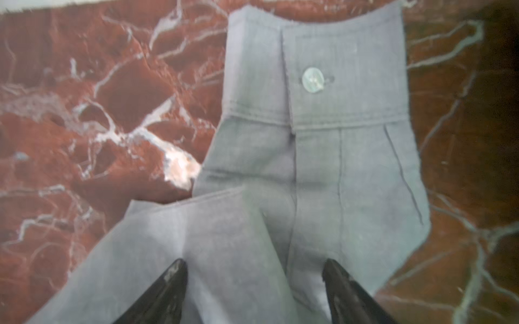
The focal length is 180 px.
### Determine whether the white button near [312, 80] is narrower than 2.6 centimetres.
yes

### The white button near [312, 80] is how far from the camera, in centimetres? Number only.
10.0

